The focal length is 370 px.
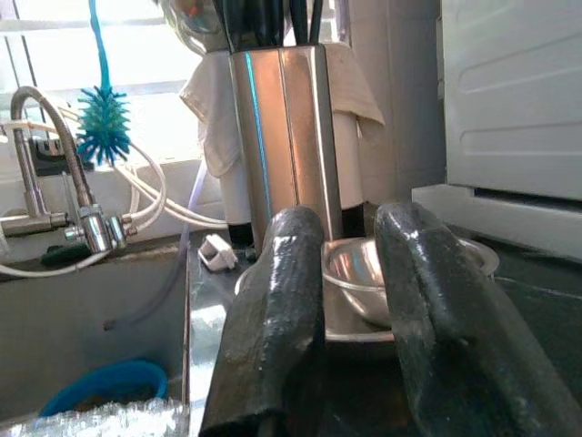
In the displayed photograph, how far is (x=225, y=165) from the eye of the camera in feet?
1.602

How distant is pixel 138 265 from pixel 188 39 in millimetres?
342

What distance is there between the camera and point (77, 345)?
558mm

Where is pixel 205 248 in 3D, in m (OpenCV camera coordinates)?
(-0.109, 0.047, 0.470)

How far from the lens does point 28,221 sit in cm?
52.4

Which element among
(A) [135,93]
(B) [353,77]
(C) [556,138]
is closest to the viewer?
(C) [556,138]

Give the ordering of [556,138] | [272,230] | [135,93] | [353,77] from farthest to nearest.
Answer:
[135,93]
[353,77]
[556,138]
[272,230]

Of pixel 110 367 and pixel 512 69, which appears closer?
pixel 512 69

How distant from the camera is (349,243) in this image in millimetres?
330

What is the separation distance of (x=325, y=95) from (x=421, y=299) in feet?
1.236

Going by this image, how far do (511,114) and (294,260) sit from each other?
48.1 cm

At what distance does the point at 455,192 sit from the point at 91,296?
57.8 centimetres

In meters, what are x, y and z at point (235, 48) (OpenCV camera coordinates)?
(-0.062, -0.185, 0.406)

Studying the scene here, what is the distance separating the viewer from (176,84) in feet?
2.081

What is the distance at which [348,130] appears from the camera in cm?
51.7

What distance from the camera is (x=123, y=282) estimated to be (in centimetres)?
56.0

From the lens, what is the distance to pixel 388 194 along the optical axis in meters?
0.708

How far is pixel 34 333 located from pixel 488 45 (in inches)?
29.65

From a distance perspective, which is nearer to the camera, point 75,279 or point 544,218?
point 544,218

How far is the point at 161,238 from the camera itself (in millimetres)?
618

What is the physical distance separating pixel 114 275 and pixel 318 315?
572mm

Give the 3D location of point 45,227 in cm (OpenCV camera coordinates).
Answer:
(-36.1, 2.1, 53.3)

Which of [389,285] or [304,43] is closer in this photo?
[389,285]
